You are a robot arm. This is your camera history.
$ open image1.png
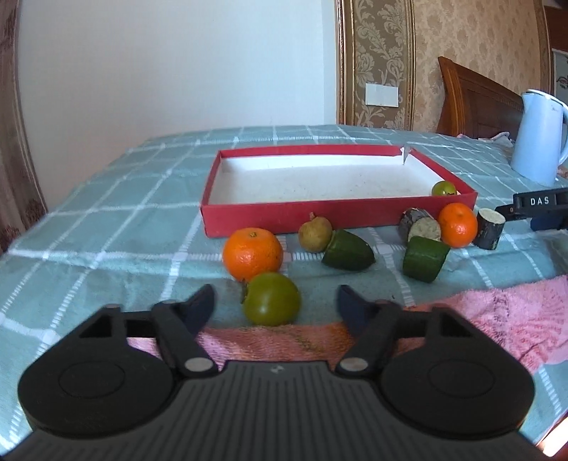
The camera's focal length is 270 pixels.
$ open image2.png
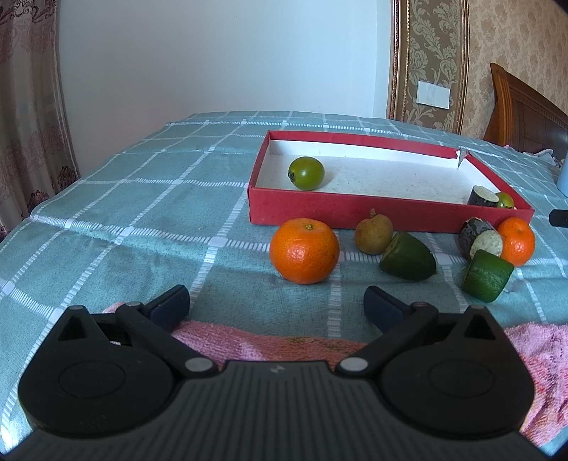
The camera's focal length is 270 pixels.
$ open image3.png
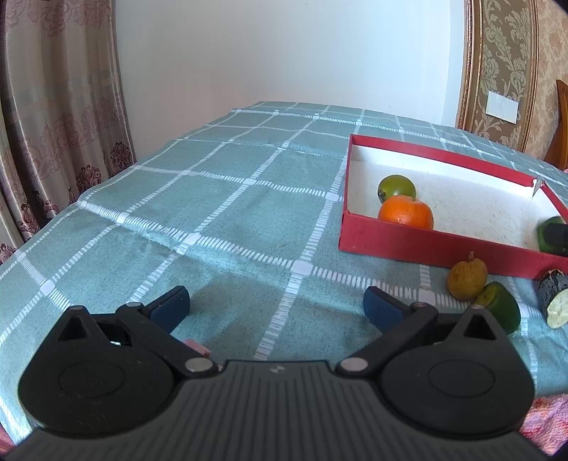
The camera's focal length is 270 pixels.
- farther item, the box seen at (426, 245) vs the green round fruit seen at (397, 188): The green round fruit
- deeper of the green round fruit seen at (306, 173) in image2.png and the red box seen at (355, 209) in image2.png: The green round fruit
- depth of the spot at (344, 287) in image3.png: 164mm
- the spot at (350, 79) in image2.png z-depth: 839mm
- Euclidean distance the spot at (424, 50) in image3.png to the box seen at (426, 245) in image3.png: 875mm
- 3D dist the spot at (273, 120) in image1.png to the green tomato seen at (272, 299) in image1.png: 904mm
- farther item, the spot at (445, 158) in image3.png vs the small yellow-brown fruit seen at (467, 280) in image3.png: The spot at (445, 158) in image3.png
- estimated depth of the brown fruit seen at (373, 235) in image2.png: 179mm
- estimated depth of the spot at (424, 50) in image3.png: 652mm
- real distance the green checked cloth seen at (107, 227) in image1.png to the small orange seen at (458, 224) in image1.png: 378mm
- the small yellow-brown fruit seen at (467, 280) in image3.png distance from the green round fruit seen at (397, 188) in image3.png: 103mm
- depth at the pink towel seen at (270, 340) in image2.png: 123mm
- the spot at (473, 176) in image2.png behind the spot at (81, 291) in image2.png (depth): 172mm
